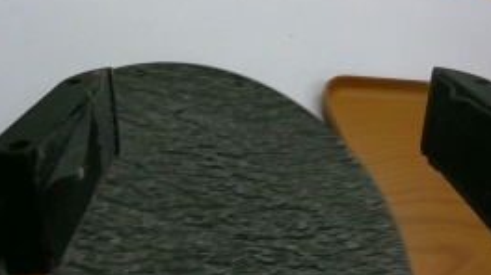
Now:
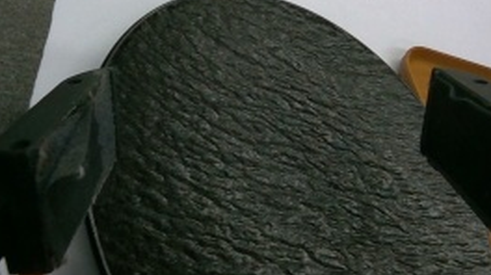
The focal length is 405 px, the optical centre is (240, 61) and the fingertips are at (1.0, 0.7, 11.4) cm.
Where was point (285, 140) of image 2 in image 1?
[190, 201]
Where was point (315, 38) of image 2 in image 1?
[220, 91]
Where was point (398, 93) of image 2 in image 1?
[311, 129]
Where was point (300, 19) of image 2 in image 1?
[203, 77]
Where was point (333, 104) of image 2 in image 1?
[244, 154]
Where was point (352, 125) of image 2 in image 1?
[265, 171]
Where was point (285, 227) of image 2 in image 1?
out of view
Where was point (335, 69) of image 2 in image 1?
[245, 118]
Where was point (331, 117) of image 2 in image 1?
[242, 167]
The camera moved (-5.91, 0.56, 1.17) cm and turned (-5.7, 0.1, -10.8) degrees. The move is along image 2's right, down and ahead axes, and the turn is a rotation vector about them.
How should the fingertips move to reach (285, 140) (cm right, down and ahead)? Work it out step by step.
In image 1: (190, 201)
Lens distortion: small
With the camera's turn undone = (190, 201) rotated by (5.7, -0.1, 10.8) degrees = (170, 146)
Parallax in x = 170 - 285 = -115 px
Pixels from centre = 170 - 240 = -70 px
Depth = (focal length * move right - pixels from centre * move ahead) / parallax = (405 * (-5.91) - (-70) * 1.17) / (-115) = (-2393.55 - (-81.9)) / (-115) = -2311.65 / (-115) = 20.1 cm
Right of the camera = (x - centre x) * depth / focal length = (285 - 240) * 20.1 / 405 = 2.2 cm
Down from the camera = (y - centre y) * depth / focal length = (140 - 61) * 20.1 / 405 = 3.9 cm
Offset = (right, down, depth) - fingertips = (2.2, 3.9, 20.1) - (1.0, 0.7, 11.4) = (1.2, 3.2, 8.7) cm
Between the fingers? no
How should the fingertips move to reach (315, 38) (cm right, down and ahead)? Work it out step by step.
In image 1: (220, 91)
Lens distortion: small
With the camera's turn undone = (220, 91) rotated by (5.7, -0.1, 10.8) degrees = (218, 47)
Parallax in x = 218 - 315 = -97 px
Pixels from centre = 218 - 240 = -22 px
Depth = (focal length * move right - pixels from centre * move ahead) / parallax = (405 * (-5.91) - (-22) * 1.17) / (-97) = (-2393.55 - (-25.74)) / (-97) = -2367.81 / (-97) = 24.4 cm
Right of the camera = (x - centre x) * depth / focal length = (315 - 240) * 24.4 / 405 = 4.5 cm
Down from the camera = (y - centre y) * depth / focal length = (38 - 61) * 24.4 / 405 = -1.4 cm
Offset = (right, down, depth) - fingertips = (4.5, -1.4, 24.4) - (1.0, 0.7, 11.4) = (3.5, -2.1, 13.0) cm
Between the fingers? no
